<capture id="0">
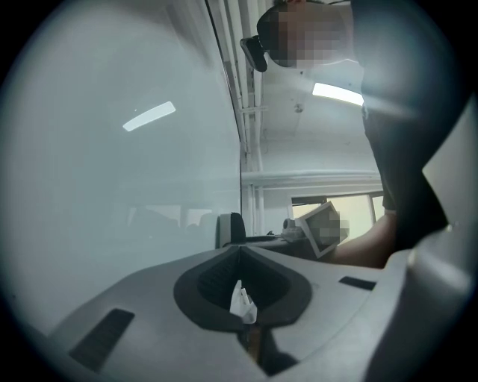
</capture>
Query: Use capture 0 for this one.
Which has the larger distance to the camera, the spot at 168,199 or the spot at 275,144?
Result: The spot at 275,144
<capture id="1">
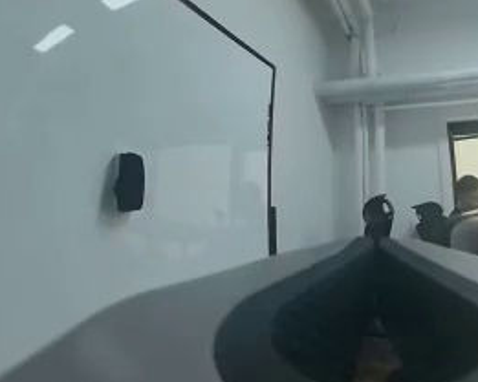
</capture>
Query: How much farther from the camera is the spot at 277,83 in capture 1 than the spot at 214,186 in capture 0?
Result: 1539 mm
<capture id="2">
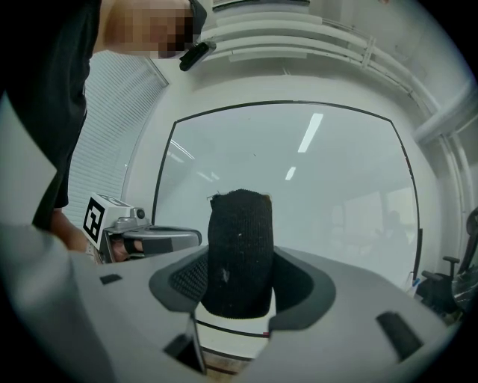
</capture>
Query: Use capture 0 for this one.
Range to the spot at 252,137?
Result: 2275 mm
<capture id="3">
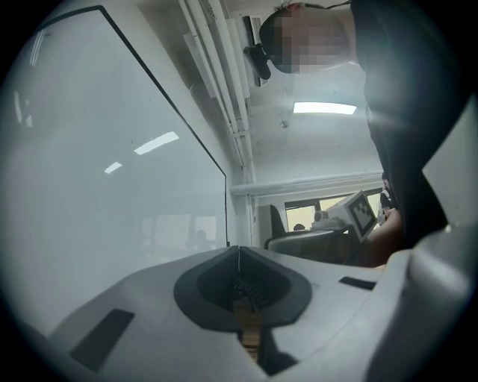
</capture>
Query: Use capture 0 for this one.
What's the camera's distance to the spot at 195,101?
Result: 130 mm
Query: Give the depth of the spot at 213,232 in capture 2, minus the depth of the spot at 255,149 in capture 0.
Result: -2122 mm
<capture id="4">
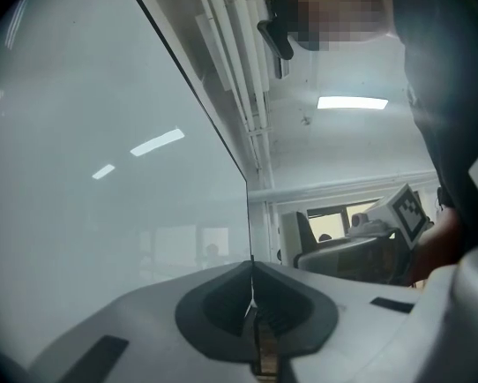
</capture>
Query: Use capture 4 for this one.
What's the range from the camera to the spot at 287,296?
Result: 60 mm
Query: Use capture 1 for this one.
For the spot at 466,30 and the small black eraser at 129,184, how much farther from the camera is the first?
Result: 1062 mm
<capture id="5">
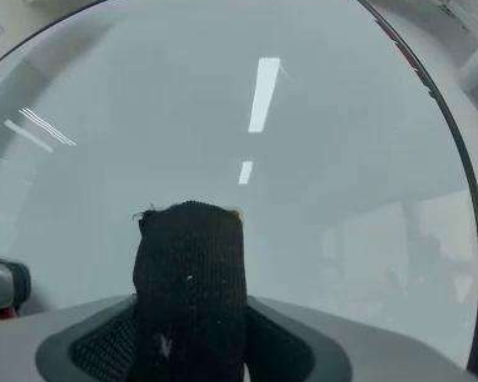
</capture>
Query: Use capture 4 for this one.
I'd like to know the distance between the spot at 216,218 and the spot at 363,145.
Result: 4121 mm
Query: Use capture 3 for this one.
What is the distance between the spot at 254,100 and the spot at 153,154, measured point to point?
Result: 2316 mm
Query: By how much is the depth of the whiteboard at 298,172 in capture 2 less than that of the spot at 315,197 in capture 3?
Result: 2231 mm
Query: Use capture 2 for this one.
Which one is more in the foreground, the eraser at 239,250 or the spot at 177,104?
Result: The eraser at 239,250
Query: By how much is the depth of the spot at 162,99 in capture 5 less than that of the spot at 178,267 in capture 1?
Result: 564 mm
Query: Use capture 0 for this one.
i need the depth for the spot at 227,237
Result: 173 mm
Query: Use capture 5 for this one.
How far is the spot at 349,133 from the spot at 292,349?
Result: 269 mm
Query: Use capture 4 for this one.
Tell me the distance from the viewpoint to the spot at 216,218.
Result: 478 mm
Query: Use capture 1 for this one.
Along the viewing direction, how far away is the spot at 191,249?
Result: 837 mm
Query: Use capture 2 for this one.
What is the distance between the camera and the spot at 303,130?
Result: 352 mm
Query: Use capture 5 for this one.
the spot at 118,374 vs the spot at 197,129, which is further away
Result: The spot at 197,129
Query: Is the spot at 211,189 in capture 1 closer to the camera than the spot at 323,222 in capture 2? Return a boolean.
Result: False
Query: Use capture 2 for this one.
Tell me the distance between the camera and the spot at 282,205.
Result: 317 mm
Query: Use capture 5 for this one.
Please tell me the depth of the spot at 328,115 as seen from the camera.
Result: 253 mm
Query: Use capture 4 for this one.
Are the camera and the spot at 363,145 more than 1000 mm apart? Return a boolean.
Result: True
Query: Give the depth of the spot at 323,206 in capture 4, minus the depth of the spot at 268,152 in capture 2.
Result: 2143 mm
